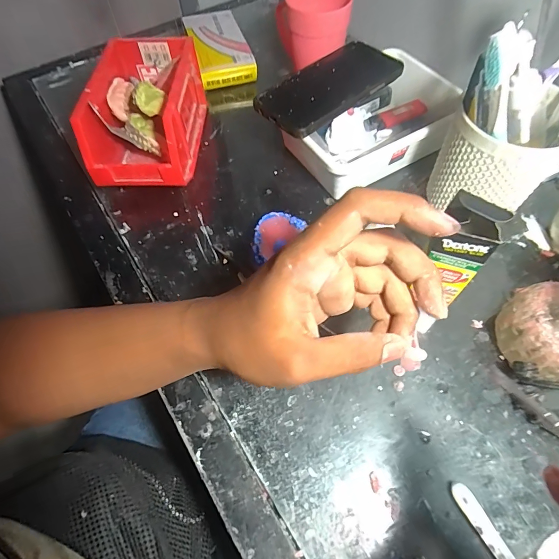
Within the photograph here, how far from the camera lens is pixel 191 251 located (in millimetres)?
372

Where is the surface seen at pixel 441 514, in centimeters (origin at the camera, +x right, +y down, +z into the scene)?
(11.5, 16.6, 25.4)

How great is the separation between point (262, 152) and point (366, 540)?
392 mm

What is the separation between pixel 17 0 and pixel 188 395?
657mm

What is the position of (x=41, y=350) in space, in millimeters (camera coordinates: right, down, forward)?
(-185, 55, 278)

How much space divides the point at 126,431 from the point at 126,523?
177 millimetres

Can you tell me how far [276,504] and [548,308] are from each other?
250 millimetres

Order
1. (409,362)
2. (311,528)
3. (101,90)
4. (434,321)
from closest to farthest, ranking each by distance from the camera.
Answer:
(409,362) < (311,528) < (434,321) < (101,90)

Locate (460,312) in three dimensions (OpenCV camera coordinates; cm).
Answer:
(16.5, 3.0, 32.8)

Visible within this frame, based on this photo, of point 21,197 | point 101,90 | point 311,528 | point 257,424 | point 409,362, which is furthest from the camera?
point 21,197

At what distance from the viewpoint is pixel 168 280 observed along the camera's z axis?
35.7 centimetres

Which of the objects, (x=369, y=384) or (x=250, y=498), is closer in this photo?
(x=250, y=498)

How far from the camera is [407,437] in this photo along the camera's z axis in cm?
27.9

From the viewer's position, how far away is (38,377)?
0.909 ft

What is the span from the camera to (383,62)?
40.6 cm

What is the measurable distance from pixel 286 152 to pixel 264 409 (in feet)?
0.98

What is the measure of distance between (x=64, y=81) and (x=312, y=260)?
1.819 ft

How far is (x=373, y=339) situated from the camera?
0.20m

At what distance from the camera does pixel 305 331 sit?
0.20m

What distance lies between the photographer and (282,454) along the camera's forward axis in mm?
275

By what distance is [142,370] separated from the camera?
251 mm

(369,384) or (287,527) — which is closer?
(287,527)
